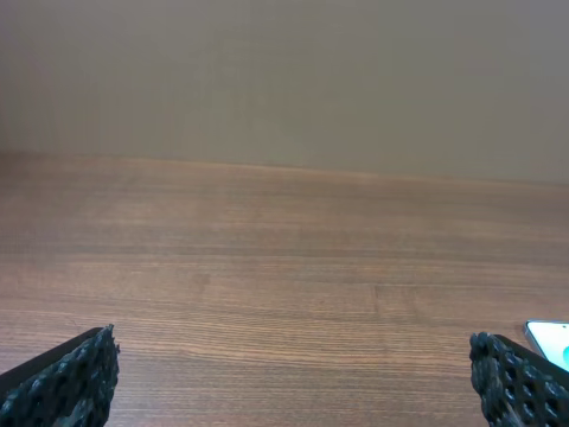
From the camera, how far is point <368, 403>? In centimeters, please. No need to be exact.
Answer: About 27 cm
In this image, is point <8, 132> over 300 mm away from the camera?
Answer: Yep
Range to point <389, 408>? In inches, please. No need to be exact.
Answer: About 11 in
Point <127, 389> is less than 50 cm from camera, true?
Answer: Yep
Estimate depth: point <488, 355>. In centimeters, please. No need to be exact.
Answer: About 9 cm
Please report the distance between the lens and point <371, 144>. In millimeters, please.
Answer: About 605 mm
